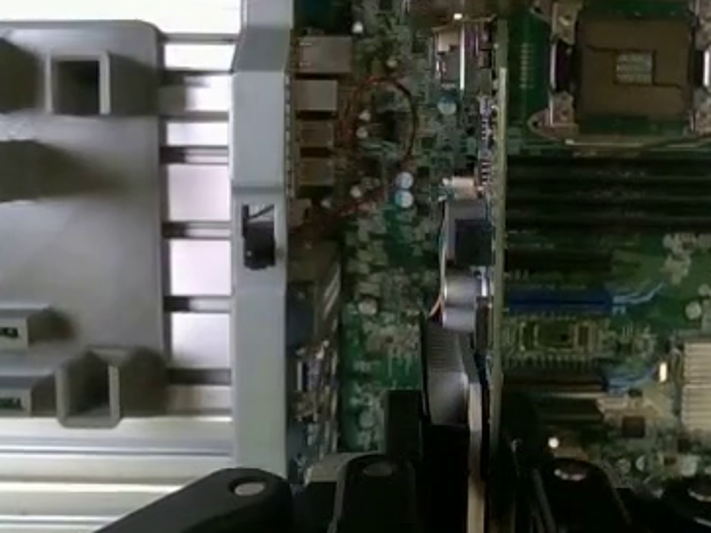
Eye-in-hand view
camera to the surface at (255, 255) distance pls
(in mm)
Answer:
around 237 millimetres
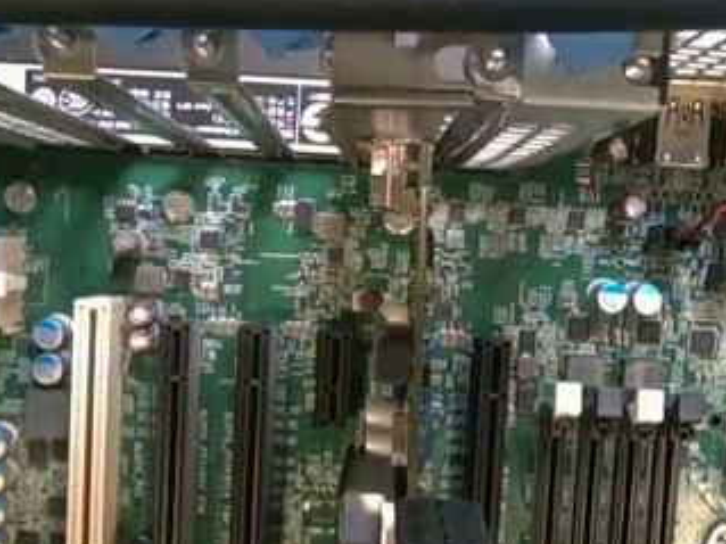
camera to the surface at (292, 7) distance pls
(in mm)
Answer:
around 84 millimetres
